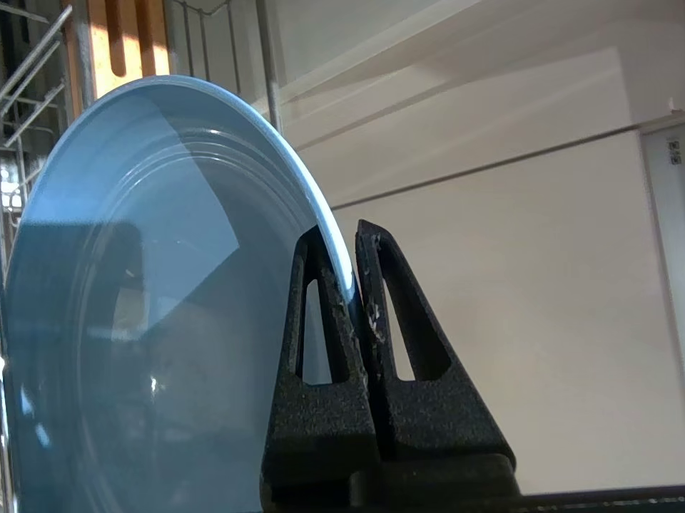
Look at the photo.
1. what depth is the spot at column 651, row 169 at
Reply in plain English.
Maybe 26.3 centimeters.
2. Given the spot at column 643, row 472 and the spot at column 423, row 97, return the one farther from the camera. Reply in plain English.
The spot at column 423, row 97, by depth.
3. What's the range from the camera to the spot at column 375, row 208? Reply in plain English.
I'd say 39.2 centimeters.
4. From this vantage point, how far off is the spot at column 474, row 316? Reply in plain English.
34.1 centimeters.
